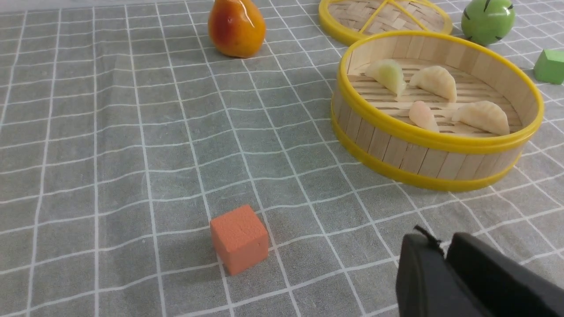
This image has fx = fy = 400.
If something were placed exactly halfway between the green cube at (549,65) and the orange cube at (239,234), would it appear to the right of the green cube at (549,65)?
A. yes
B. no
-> B
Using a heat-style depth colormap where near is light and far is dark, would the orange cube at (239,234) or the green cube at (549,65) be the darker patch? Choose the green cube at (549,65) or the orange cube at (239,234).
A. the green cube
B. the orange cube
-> A
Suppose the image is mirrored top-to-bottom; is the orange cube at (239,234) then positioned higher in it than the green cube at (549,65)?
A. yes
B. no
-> A
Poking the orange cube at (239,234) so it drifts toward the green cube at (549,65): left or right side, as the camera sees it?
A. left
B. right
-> A
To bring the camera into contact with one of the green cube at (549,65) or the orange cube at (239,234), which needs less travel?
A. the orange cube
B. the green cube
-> A
